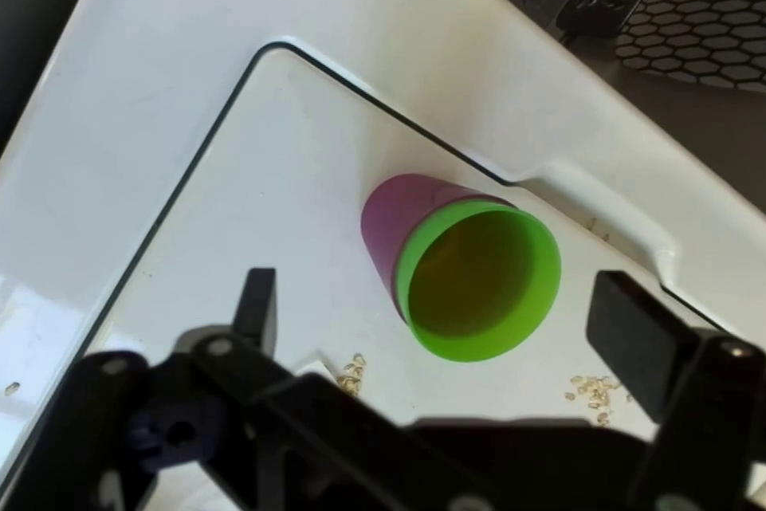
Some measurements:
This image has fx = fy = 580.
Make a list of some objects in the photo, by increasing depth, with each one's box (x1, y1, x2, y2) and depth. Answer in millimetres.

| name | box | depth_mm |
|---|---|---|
| purple cup | [360, 174, 513, 314] | 299 |
| green cup | [362, 175, 560, 362] | 318 |

